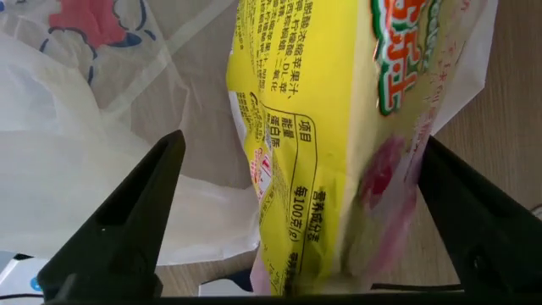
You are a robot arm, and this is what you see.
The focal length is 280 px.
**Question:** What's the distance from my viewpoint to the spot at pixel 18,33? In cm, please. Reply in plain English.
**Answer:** From where the picture was taken, the spot at pixel 18,33 is about 17.5 centimetres away.

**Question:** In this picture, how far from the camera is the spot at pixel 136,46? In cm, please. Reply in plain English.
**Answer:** The range from the camera to the spot at pixel 136,46 is 18.7 centimetres.

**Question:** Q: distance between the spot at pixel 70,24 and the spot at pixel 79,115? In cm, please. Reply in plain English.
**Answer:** The vector from the spot at pixel 70,24 to the spot at pixel 79,115 has a length of 5.9 centimetres.

